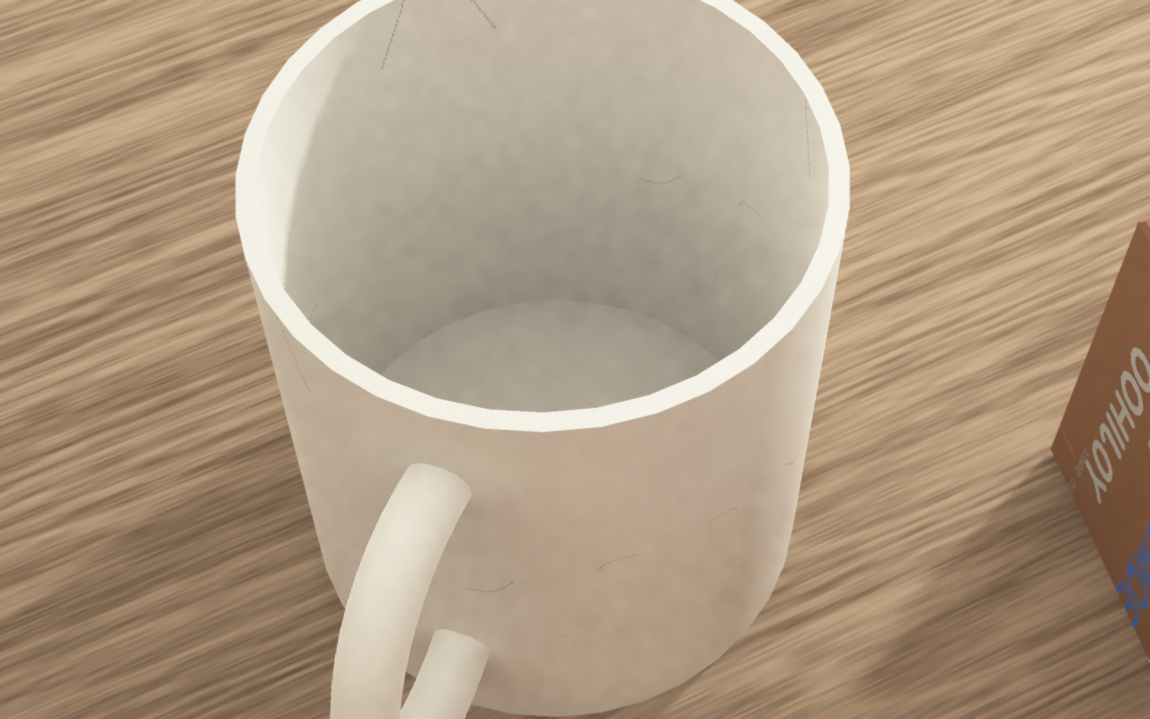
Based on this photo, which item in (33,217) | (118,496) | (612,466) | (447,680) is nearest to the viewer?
(612,466)

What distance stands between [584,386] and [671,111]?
0.216 ft

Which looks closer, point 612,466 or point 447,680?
point 612,466

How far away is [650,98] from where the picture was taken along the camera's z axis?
319 millimetres

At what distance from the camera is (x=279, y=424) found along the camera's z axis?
364 mm

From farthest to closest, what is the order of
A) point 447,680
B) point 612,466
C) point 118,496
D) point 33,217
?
point 33,217
point 118,496
point 447,680
point 612,466

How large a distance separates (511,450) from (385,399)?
18 mm

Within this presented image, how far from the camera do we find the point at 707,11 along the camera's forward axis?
0.968ft

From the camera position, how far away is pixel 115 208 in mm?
394

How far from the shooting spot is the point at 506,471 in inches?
10.25

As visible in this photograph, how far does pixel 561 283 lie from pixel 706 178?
52mm

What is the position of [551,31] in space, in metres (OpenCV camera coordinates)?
(-0.004, -0.054, 0.311)

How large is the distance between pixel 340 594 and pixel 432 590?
0.145 feet

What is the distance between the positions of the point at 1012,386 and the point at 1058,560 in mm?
38

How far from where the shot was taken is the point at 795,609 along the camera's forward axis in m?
0.341

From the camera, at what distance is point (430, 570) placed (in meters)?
0.257

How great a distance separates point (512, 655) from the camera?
310 mm

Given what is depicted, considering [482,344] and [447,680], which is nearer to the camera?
[447,680]

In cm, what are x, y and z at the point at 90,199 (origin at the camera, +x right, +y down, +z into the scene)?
(-10.1, -3.3, 39.5)

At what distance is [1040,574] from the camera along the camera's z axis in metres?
0.344

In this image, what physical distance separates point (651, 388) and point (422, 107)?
0.077 m

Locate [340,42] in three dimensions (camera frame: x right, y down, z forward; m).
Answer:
(-0.036, -0.049, 0.292)
